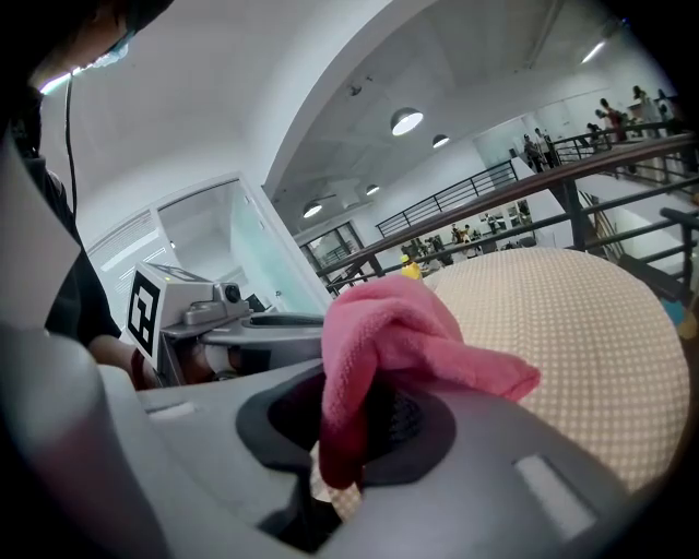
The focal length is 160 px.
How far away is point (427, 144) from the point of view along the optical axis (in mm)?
5036

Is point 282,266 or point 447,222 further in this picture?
point 282,266

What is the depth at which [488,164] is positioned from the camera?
182.16 inches

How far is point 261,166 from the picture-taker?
1704 mm

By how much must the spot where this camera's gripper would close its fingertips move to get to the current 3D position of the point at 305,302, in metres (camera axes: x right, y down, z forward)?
(-0.641, 0.320, 2.173)

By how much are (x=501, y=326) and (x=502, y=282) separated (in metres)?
0.229

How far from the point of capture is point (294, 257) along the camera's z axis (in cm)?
198.3

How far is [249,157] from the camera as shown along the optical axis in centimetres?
175.2

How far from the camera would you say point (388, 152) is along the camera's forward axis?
5.862 metres

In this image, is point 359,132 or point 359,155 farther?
point 359,155

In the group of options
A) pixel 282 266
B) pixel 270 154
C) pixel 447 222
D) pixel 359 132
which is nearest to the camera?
pixel 447 222

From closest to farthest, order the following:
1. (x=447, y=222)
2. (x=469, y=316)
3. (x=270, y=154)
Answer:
(x=469, y=316) < (x=447, y=222) < (x=270, y=154)

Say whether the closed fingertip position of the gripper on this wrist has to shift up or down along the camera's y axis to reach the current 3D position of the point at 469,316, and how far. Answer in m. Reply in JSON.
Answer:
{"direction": "down", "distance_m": 0.079}

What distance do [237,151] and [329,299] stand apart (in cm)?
242.4

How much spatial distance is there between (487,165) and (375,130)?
467.4cm

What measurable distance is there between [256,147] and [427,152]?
21.520 feet

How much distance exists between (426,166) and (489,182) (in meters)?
2.812

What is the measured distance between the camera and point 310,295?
6.757 feet

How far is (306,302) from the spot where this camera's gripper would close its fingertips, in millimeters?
2269

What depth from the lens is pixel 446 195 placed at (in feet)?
20.909

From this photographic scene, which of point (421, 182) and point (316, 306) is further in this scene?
point (421, 182)

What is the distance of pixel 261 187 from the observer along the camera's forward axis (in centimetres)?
188.6

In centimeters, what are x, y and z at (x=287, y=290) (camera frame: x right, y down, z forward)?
(-98.2, 22.2, 246.7)

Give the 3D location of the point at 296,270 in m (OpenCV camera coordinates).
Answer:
(-0.672, -0.081, 1.980)

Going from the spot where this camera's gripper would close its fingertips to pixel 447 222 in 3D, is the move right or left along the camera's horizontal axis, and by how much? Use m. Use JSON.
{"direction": "right", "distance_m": 0.598}

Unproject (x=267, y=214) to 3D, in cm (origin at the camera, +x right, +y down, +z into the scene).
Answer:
(-103.7, -77.1, 184.2)

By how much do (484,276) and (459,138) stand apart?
7.825 m
